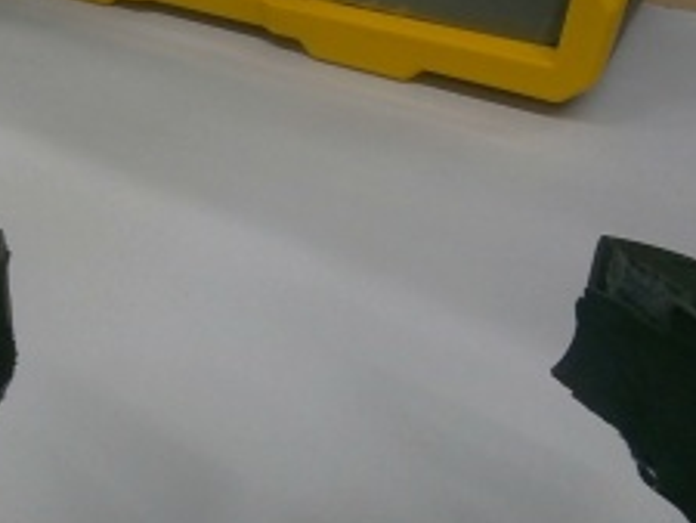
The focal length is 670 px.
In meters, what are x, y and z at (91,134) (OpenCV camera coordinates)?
(-0.111, -0.055, 0.276)

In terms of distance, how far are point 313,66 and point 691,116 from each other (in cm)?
16.1

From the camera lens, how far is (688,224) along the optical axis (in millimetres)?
252

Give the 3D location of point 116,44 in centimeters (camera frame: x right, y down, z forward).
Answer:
(-12.3, -11.6, 33.9)

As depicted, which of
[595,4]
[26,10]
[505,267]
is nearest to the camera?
[505,267]

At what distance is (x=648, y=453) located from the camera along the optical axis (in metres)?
0.089

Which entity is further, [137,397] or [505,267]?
[505,267]

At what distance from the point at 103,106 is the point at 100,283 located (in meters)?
0.116

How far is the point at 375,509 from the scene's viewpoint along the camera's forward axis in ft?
0.549

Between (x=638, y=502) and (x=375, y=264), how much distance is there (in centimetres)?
9.7

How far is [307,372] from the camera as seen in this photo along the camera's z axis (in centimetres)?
19.4

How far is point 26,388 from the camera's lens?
7.17 inches

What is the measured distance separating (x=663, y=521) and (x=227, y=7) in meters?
0.288

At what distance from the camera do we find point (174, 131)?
28.1cm

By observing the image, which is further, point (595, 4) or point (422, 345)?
point (595, 4)

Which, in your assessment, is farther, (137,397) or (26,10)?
(26,10)

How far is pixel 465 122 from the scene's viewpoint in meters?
0.295

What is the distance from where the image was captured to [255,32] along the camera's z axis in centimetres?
35.2

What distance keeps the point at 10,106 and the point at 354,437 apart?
0.740 ft

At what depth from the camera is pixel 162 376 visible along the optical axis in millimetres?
189

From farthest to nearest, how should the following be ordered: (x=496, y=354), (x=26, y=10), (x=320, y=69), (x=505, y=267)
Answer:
(x=26, y=10) > (x=320, y=69) > (x=505, y=267) > (x=496, y=354)

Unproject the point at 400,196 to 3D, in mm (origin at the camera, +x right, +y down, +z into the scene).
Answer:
(18, -24, 255)

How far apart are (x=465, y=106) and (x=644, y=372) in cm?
23.0
